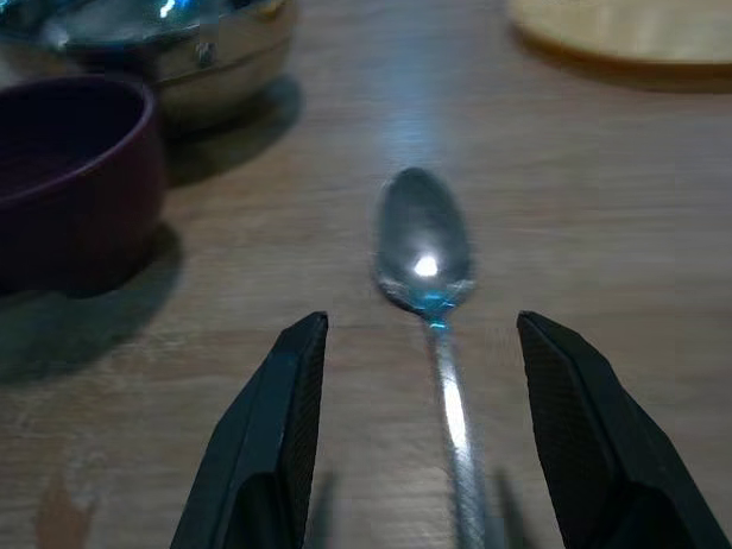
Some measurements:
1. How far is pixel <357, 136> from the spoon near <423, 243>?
approximately 0.102 m
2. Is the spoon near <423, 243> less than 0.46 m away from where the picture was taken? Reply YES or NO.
YES
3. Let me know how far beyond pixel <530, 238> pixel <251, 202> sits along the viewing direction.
approximately 0.034 m
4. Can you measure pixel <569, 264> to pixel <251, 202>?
approximately 0.147 m
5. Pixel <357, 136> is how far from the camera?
approximately 0.268 m
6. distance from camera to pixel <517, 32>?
approximately 0.346 m
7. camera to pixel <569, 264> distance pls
approximately 0.190 m
